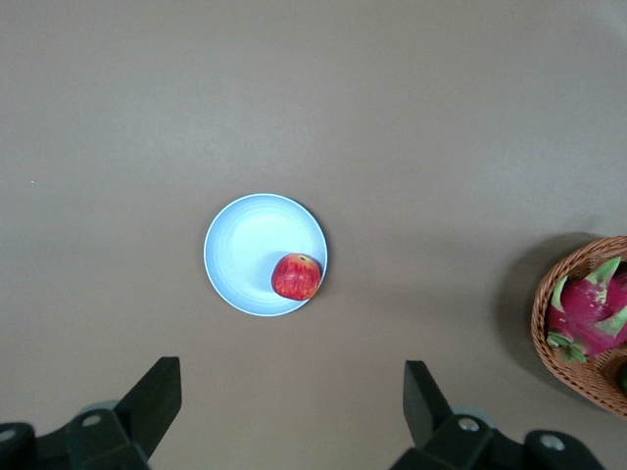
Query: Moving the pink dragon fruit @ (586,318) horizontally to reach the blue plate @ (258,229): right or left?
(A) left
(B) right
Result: A
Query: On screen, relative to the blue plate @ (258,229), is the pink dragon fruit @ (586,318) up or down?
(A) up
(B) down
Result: B
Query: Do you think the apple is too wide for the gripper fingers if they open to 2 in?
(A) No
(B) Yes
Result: B
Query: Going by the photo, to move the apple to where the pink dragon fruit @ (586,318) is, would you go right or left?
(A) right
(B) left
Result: A
